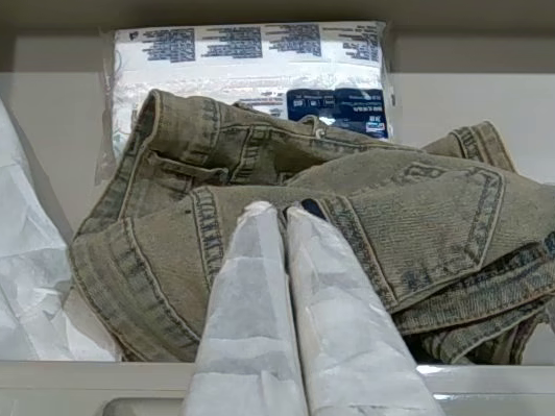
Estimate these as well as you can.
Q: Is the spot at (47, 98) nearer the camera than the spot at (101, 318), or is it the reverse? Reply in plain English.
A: the spot at (101, 318)
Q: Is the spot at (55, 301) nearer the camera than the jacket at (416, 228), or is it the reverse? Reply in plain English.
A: the jacket at (416, 228)
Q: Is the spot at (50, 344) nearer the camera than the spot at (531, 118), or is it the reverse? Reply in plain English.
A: the spot at (50, 344)
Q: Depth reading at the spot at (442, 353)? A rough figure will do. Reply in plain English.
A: Depth: 36 cm.
